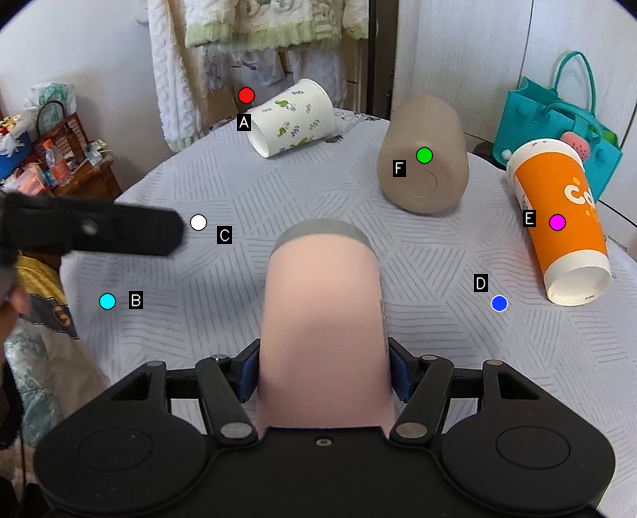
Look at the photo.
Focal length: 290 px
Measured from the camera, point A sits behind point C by 93.6 cm.
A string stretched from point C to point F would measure 18.6 cm.
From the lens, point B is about 18.6 cm away.
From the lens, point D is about 18.1 cm away.
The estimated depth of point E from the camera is 16.6 cm.
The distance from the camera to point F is 18.8 cm.
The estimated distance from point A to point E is 140.1 cm.
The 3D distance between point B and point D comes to 29.0 cm.
